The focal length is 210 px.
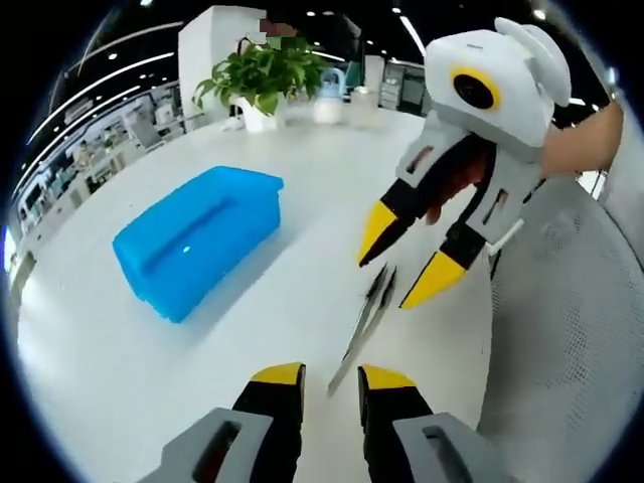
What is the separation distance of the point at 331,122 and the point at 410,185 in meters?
0.62

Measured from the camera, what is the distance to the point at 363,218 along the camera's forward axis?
24.4 cm

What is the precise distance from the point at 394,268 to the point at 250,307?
0.13m

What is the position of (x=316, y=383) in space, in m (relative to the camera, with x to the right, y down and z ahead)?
(-0.011, 0.081, 0.126)

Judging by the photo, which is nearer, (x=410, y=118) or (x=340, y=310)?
(x=340, y=310)

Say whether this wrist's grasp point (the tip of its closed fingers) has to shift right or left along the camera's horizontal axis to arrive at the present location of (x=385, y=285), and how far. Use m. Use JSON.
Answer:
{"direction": "right", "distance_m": 0.043}

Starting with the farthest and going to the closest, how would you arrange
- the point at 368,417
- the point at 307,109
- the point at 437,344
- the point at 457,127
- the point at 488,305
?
1. the point at 307,109
2. the point at 488,305
3. the point at 437,344
4. the point at 457,127
5. the point at 368,417

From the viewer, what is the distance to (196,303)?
0.15 m

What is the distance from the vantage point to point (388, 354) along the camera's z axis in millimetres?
141

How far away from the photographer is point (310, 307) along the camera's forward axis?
0.542 feet

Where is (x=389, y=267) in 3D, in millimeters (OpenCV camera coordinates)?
(53, 5, 197)

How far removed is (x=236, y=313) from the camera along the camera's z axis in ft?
0.51

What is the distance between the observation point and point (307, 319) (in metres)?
0.16

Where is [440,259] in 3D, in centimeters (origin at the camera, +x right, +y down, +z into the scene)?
(6.4, -0.2, 11.7)

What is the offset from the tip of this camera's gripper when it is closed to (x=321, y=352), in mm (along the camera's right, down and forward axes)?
(-12, 5, 25)

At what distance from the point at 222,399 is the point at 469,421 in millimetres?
179

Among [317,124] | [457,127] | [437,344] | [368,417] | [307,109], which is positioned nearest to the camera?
[368,417]

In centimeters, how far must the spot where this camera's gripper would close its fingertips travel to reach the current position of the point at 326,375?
2.5

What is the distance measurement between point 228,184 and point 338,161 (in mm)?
209

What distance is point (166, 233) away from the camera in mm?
188

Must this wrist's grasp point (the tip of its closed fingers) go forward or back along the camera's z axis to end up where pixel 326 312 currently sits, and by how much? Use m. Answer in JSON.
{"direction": "forward", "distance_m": 0.047}

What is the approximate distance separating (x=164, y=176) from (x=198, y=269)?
1.316ft

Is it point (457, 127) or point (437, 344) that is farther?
point (437, 344)

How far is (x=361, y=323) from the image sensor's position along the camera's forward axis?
158 mm

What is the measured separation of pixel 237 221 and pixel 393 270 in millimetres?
146

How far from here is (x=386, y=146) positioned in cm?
45.8

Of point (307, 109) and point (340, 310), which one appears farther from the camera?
point (307, 109)
